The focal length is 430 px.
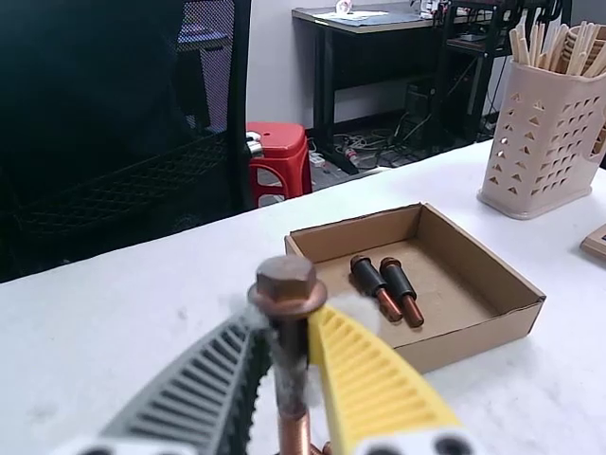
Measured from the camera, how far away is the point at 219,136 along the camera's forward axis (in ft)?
2.561

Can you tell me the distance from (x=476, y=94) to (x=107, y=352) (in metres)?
2.185

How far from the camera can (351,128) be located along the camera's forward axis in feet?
8.826

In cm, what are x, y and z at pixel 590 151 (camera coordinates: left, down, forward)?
(-31.8, -8.7, 47.5)

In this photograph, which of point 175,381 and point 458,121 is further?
point 458,121

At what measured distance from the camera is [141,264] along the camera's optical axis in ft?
1.438

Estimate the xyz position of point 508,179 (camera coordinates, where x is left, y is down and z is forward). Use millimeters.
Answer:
(-229, -56, 479)

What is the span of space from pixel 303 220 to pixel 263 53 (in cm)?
203.4

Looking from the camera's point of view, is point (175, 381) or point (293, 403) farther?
point (293, 403)

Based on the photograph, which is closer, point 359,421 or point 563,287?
point 359,421

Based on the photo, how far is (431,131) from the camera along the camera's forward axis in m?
2.373

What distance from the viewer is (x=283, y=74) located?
238.7 cm

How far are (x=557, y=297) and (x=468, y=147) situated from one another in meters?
0.339

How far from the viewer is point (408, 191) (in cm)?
54.7

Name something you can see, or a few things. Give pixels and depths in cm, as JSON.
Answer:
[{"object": "copper bolt", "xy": [286, 281], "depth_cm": 11.7}, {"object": "beige perforated holder", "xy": [554, 133], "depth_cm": 42.0}, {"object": "box", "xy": [473, 332], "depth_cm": 30.3}]

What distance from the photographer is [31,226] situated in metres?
0.686

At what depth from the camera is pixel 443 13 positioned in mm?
2022

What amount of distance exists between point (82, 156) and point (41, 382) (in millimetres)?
450
